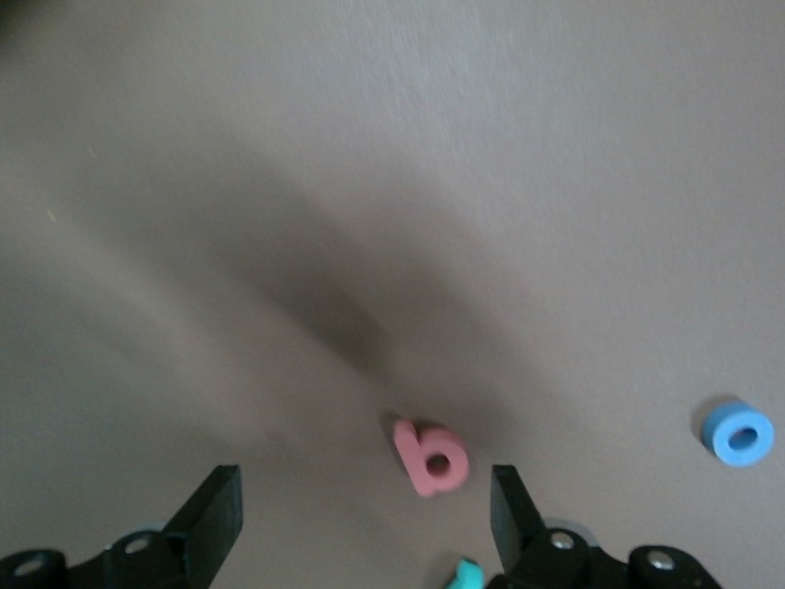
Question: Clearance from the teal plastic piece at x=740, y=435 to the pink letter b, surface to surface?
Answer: About 94 mm

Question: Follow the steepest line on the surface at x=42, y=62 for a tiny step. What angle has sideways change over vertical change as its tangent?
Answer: About 90°

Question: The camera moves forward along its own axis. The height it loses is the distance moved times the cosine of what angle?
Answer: About 15°

